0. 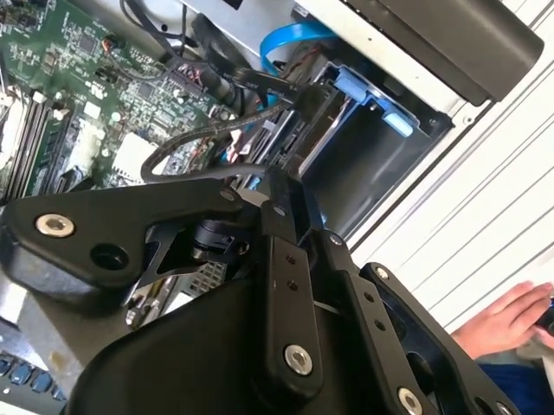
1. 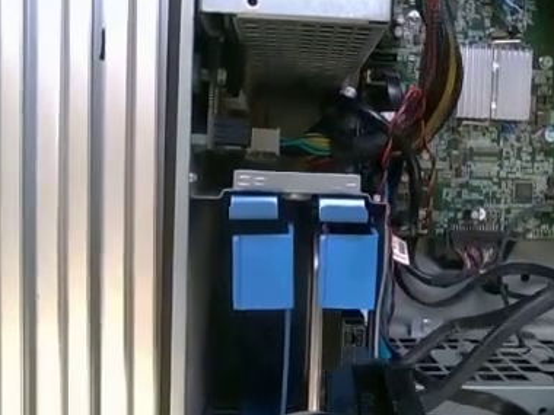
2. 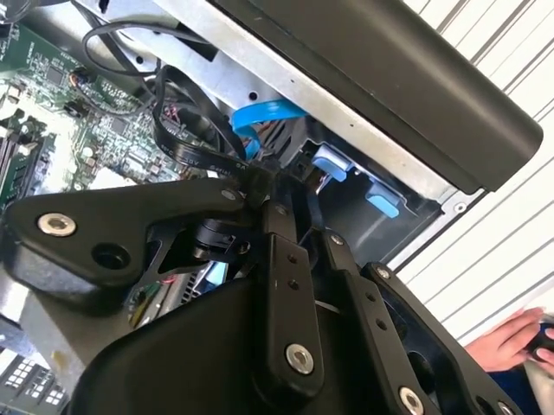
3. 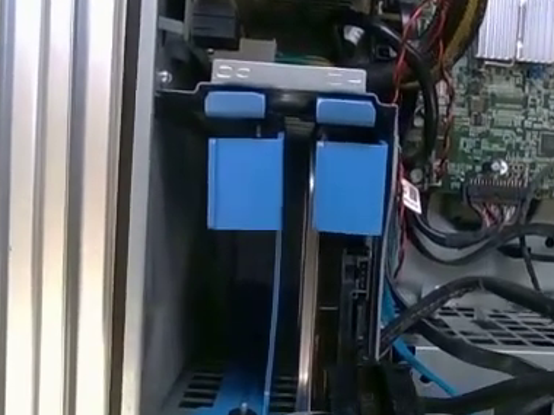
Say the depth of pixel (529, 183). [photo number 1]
~13.1 in
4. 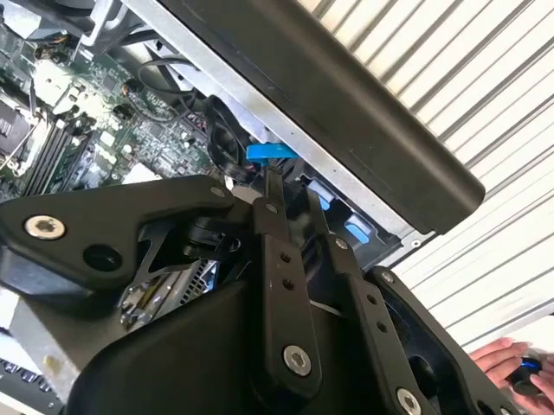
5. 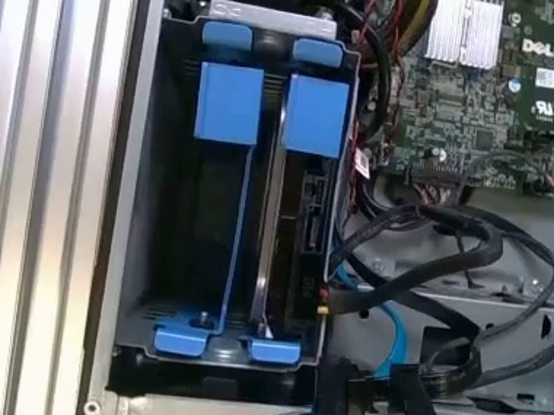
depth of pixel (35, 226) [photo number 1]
~13.8 in
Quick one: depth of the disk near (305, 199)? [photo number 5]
~7.9 in
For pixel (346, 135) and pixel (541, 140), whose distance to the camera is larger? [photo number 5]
Pixel (541, 140)
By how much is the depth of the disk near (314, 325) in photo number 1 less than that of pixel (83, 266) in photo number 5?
5.3 in
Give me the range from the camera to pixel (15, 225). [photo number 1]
~13.8 in
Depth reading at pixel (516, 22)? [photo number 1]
~12.9 in
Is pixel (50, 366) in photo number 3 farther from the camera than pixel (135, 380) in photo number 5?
Yes
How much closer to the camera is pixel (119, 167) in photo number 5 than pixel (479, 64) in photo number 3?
4.4 in
